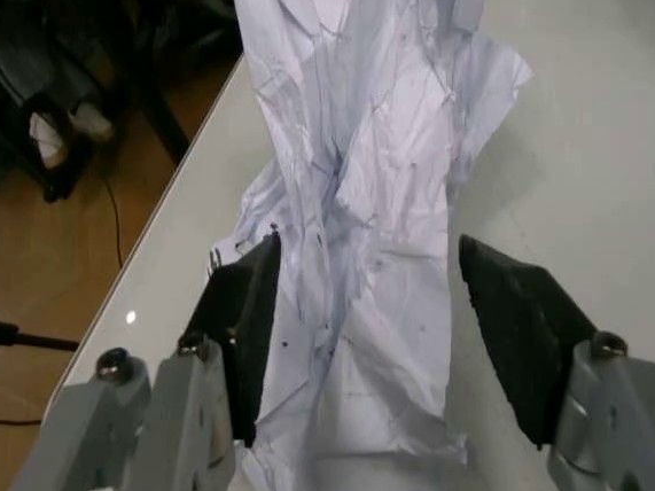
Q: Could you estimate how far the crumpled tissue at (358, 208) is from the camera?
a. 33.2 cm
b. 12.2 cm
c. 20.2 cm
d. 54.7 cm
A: b.
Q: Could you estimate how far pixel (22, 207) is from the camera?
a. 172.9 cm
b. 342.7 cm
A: a.
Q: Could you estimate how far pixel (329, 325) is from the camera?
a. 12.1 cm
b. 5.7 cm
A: a.
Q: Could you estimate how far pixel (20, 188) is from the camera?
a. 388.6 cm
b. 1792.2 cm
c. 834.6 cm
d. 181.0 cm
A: d.
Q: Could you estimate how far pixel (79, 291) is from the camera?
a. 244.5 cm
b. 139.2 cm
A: b.
